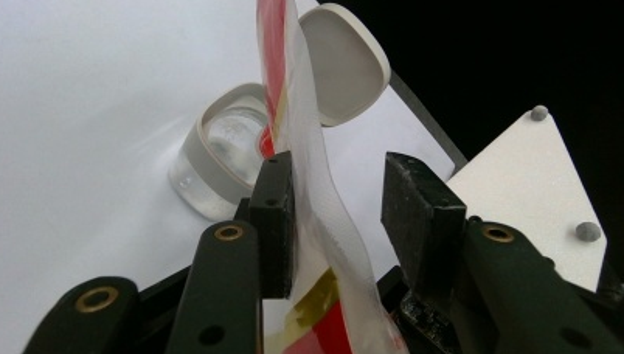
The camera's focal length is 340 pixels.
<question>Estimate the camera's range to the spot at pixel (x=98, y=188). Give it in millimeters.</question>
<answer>The spot at pixel (x=98, y=188) sits about 262 mm away.</answer>
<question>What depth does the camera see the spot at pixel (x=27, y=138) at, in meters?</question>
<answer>The depth is 0.247 m.</answer>
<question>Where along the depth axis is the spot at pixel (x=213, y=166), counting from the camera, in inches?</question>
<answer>Estimated at 8.6 in.</answer>
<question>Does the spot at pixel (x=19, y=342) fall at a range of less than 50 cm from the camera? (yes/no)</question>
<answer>Yes.</answer>
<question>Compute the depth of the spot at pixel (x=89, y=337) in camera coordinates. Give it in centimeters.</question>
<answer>4.9 cm or so.</answer>
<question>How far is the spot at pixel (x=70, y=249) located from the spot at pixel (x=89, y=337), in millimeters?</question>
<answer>I'd say 241 mm.</answer>
